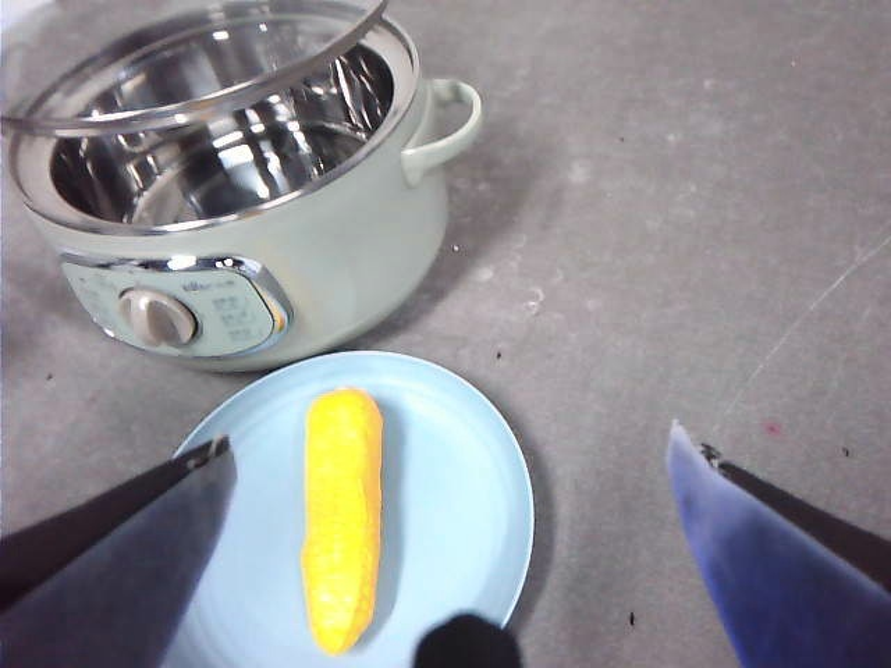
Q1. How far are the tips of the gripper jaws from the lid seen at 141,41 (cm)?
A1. 41.2 centimetres

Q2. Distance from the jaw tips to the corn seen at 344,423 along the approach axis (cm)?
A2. 17.6 centimetres

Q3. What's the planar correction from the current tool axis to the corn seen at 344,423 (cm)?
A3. 5.9 centimetres left, 9.3 centimetres down

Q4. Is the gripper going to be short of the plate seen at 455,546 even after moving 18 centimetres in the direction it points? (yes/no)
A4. no

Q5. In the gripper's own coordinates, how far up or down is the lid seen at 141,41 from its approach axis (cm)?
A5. 10.1 centimetres up

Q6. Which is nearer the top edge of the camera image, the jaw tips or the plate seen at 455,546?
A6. the jaw tips

